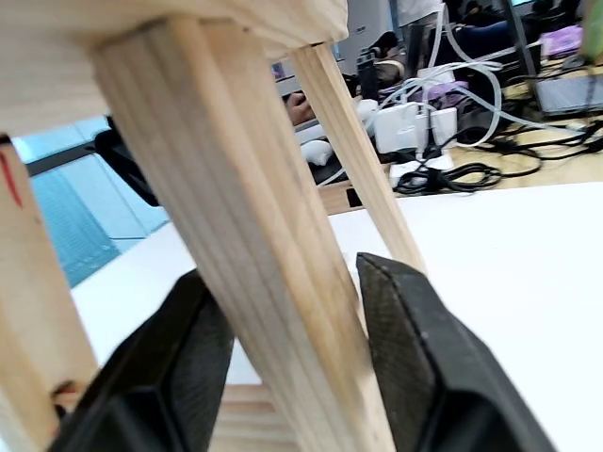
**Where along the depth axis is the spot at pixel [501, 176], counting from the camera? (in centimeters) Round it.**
41 centimeters

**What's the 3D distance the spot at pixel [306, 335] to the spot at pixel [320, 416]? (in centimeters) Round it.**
3 centimeters

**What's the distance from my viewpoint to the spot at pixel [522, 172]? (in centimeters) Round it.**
40 centimeters

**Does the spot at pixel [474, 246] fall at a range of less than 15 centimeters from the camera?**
no

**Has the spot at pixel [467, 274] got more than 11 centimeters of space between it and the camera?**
yes

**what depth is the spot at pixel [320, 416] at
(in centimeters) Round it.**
8 centimeters

